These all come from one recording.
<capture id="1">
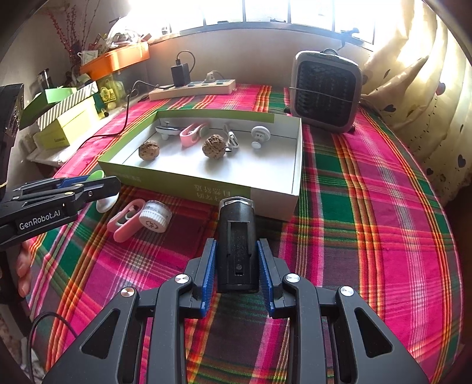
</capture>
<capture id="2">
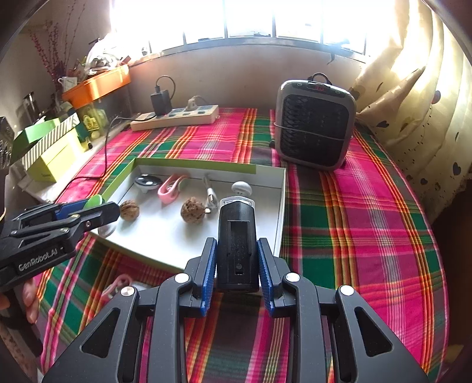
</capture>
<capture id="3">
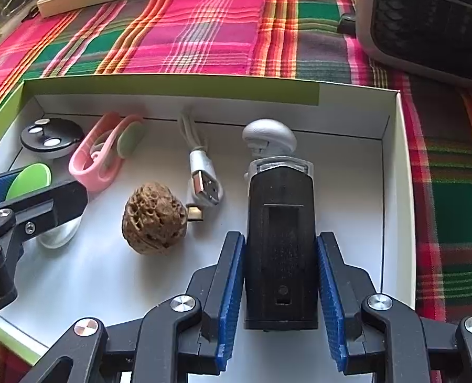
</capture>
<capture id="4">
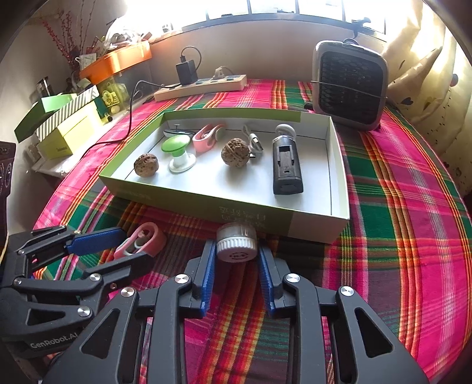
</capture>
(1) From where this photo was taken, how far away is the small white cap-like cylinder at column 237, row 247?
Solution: 104 millimetres
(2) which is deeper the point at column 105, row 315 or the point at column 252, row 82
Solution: the point at column 252, row 82
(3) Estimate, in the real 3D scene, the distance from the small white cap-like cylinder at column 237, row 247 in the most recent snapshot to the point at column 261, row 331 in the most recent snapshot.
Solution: 59 millimetres
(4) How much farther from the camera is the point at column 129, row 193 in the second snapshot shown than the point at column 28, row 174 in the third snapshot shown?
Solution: 118 millimetres
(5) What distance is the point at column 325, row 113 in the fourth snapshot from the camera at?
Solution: 229 millimetres
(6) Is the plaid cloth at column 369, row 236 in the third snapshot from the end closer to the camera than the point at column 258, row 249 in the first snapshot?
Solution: no
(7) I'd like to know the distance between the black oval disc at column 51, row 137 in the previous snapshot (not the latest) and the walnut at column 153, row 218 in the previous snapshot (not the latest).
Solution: 101 millimetres
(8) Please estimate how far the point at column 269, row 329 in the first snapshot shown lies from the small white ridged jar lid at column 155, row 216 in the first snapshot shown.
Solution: 124 millimetres
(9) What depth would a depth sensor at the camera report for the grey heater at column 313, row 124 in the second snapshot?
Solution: 218 millimetres
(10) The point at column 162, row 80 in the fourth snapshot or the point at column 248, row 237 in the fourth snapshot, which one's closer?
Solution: the point at column 248, row 237 in the fourth snapshot
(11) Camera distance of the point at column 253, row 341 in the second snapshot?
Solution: 122 millimetres
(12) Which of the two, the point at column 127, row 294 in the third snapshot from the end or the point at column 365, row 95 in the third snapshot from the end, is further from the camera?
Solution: the point at column 365, row 95 in the third snapshot from the end
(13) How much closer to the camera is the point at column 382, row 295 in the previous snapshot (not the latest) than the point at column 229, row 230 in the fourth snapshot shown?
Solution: 33 millimetres
